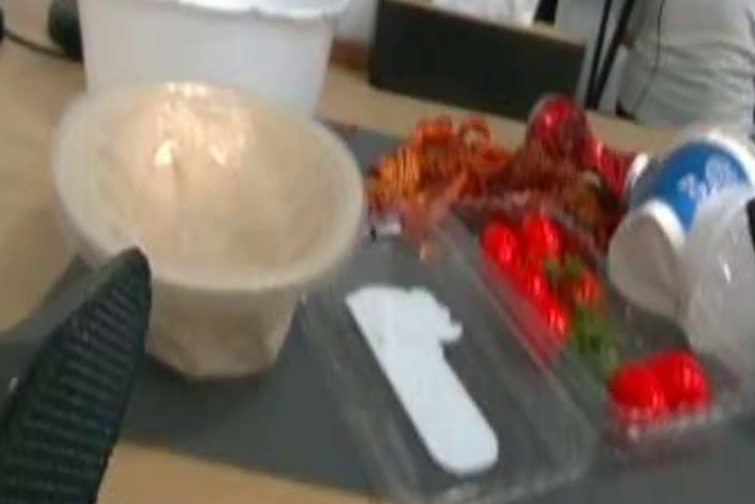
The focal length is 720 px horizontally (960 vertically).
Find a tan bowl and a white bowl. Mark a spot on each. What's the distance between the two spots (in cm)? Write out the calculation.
Tan bowl: at (228, 185), depth ≈ 41.5 cm
White bowl: at (177, 9), depth ≈ 48.2 cm
Difference across the image ≈ 10.2 cm
Depth difference = 48.2 − 41.5 = 6.7 cm
Straight-line distance = √(difference across the image² + depth difference²) = √(10.2² + 6.7²) = 12.2 cm
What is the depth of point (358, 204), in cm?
33.3
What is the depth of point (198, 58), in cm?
49.8
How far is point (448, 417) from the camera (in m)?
0.337
